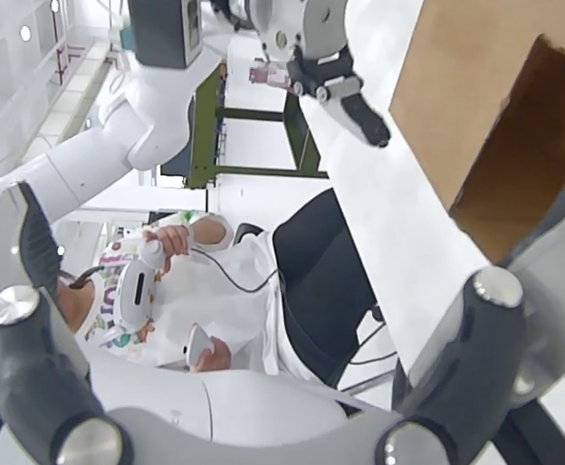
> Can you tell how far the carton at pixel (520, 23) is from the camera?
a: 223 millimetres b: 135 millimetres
b
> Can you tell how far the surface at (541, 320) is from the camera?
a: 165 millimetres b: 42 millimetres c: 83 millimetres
c
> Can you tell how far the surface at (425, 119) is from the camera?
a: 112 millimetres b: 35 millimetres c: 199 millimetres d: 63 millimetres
c
